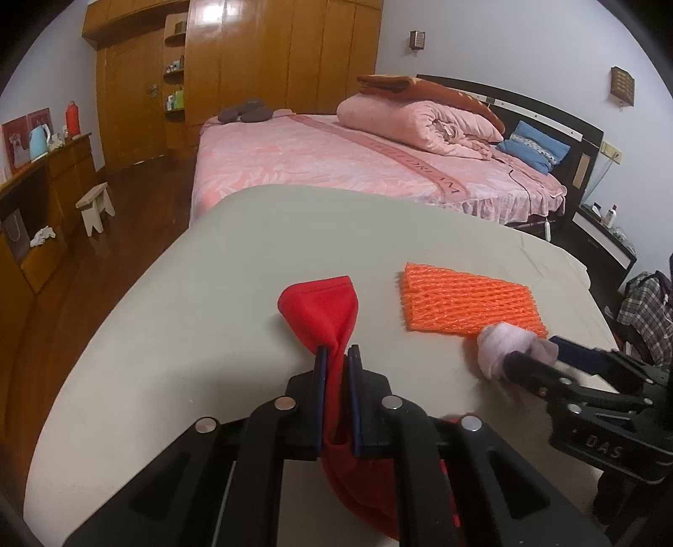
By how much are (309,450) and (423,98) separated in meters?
1.11

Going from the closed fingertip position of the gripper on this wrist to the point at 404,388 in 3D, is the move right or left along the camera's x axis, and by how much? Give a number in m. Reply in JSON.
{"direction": "right", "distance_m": 0.041}

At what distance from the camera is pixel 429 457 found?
53mm

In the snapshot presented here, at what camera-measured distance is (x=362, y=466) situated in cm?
7.4

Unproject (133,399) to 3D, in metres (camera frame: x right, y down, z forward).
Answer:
(-0.127, 0.071, 0.113)

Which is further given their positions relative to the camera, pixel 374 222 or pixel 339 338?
pixel 374 222

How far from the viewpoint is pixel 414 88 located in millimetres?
720

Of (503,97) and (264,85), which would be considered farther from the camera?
(264,85)

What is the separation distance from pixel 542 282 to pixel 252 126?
1.42m

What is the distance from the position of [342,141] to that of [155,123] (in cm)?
294.0

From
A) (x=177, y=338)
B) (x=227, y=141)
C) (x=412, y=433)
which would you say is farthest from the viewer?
(x=227, y=141)

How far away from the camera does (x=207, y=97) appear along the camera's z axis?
6.365 feet

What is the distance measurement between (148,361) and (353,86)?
3.53 m

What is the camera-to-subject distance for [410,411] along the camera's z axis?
0.235 ft

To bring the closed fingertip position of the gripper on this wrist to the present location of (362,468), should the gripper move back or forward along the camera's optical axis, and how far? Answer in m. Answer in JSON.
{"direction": "back", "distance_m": 0.056}

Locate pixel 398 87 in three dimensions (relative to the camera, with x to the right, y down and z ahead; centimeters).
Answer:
(24.4, -78.7, 77.2)

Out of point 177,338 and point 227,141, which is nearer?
point 177,338

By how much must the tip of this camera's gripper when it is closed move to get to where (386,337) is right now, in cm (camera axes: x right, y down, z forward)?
(3.4, 0.0, 4.2)

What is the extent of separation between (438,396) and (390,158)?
782 mm

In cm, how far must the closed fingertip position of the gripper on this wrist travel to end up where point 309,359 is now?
3.2

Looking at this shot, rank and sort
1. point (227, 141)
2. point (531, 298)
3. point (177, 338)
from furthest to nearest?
point (227, 141) → point (531, 298) → point (177, 338)

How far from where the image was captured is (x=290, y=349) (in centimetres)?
15.9

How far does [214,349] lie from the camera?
15.1cm

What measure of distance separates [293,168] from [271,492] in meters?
0.63

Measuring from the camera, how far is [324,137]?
2.931 ft

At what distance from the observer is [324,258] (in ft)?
0.75

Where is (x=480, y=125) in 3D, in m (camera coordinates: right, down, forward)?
(0.687, -0.769, 0.911)
